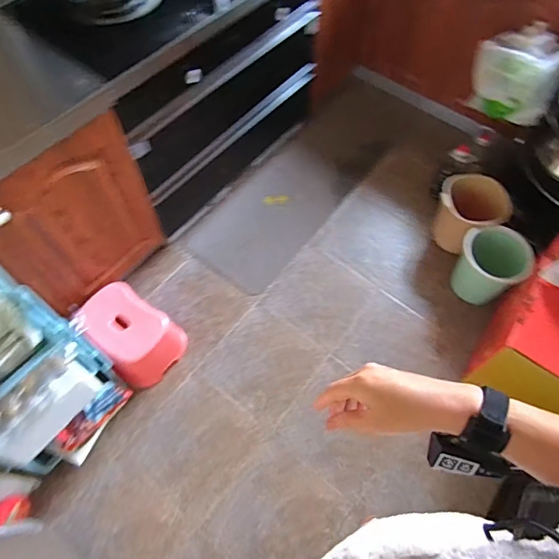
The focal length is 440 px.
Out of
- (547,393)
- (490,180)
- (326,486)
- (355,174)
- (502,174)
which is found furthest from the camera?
(355,174)

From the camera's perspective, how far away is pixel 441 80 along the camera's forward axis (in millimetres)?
1886

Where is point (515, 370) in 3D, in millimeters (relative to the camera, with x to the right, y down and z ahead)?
(642, 244, 1176)

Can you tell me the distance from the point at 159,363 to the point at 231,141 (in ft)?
2.77

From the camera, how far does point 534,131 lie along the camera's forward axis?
1.47 metres

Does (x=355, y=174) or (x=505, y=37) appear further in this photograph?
(x=355, y=174)

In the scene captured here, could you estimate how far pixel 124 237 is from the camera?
1.47 metres

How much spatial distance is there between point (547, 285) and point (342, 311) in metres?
0.68

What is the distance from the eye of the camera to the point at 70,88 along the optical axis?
1349mm

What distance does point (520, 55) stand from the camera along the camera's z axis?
134.8cm

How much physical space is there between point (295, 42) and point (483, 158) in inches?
34.30

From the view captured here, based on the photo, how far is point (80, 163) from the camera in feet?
3.79

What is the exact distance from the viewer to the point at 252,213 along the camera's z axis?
5.822 ft

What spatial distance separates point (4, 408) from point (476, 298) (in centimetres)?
142.2

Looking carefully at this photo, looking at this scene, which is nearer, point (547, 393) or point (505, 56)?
point (547, 393)

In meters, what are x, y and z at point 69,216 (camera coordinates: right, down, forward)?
(-0.567, -0.175, 1.219)

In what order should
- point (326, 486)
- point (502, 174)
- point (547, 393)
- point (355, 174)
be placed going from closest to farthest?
point (547, 393) → point (326, 486) → point (502, 174) → point (355, 174)

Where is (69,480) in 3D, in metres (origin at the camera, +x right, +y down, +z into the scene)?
(-0.614, 0.586, 1.360)

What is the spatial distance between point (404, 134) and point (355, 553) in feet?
6.23

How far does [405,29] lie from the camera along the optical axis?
176.0 cm

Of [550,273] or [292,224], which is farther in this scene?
[292,224]

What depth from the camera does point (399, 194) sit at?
7.172 ft

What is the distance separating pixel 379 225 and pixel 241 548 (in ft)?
3.98
